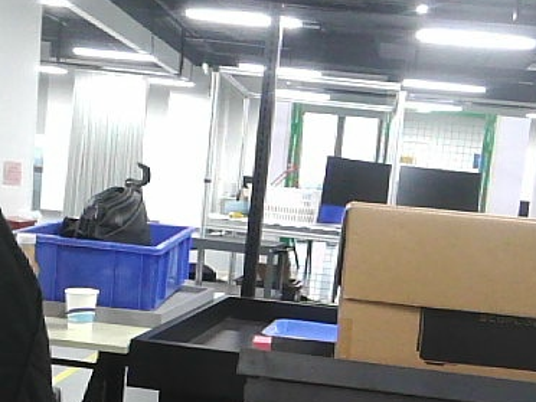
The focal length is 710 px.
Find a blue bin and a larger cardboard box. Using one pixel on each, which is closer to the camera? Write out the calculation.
Blue bin: pixel (134, 277), depth ~ 166.6 cm
Larger cardboard box: pixel (517, 298), depth ~ 98.1 cm
Comparison: 98.1 < 166.6
Answer: larger cardboard box
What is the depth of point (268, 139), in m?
2.087
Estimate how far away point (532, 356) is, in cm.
99.5
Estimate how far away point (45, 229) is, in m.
1.769
